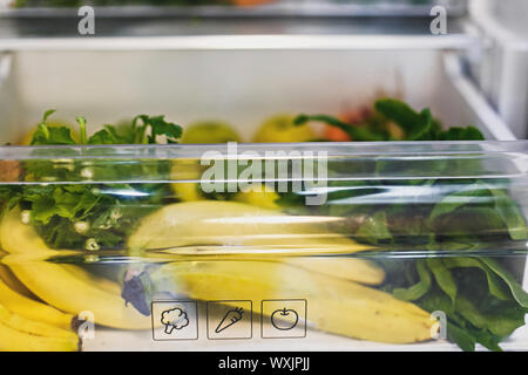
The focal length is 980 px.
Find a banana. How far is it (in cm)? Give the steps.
Pixel: (312, 288)
Endpoints: (164, 265), (430, 326)
Size in the image = sqrt((430 - 164)^2 + (326 - 265)^2) = 273 px
True size: about 17.7 cm
Distance = focal length * true size / size in the image = 980 * 17.7 / 273 = 63.5 cm
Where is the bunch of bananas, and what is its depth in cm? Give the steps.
Pixel: (278, 266)
Endpoints: (142, 222), (433, 322)
Size in the image = sqrt((433 - 142)^2 + (322 - 222)^2) = 308 px
True size: about 19.8 cm
Distance = focal length * true size / size in the image = 980 * 19.8 / 308 = 63.0 cm
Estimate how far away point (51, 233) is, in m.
0.626
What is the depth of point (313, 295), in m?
0.638
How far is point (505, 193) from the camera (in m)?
0.633
